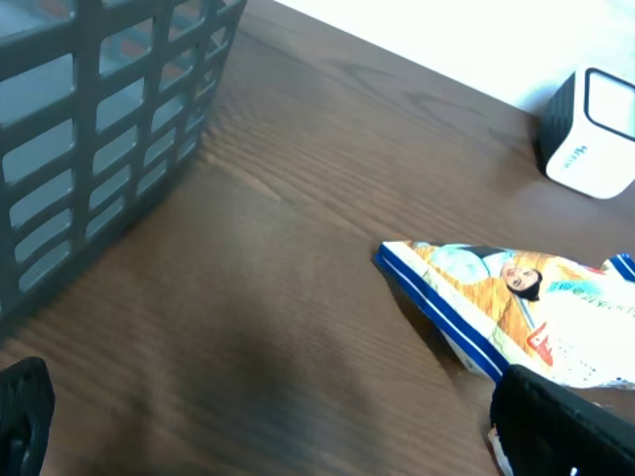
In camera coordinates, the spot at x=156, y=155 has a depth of 21.8 cm.
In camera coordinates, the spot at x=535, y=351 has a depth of 20.8 cm.
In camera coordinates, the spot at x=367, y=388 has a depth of 24.5 cm.
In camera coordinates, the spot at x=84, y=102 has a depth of 13.4 cm.
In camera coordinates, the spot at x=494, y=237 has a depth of 37.8 cm.
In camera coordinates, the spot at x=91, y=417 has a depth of 18.5 cm.
